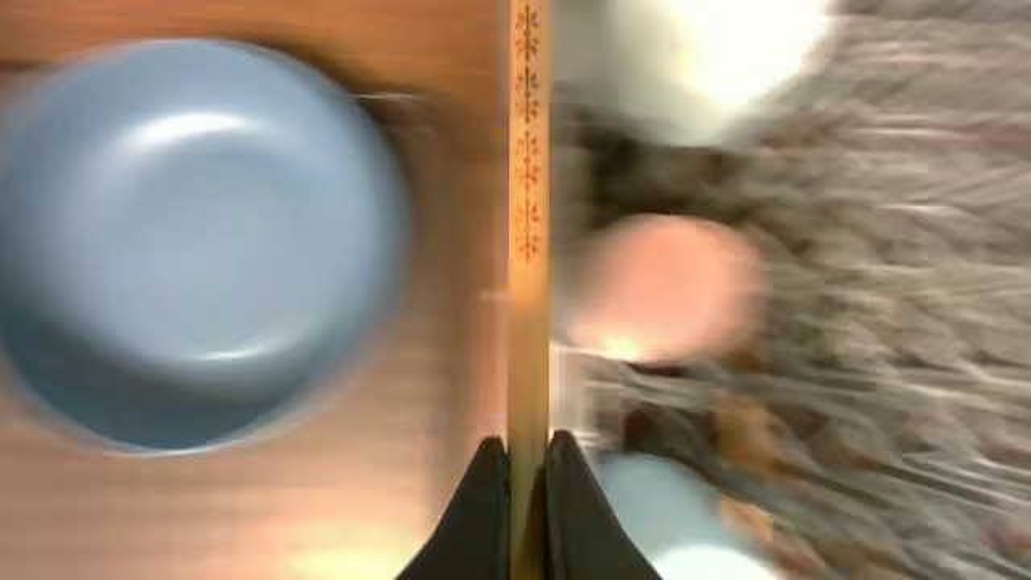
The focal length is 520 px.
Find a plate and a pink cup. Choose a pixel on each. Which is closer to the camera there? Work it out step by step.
Plate: pixel (194, 240), depth ≈ 29.3 cm
Pink cup: pixel (661, 290), depth ≈ 21.2 cm
Comparison: 21.2 < 29.3
Answer: pink cup
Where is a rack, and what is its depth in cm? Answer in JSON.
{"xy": [904, 240], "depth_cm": 31.8}
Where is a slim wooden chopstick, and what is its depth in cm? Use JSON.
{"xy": [527, 240], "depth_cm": 8.8}
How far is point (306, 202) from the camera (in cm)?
30.0
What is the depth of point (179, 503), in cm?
27.9
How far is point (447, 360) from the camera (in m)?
0.301
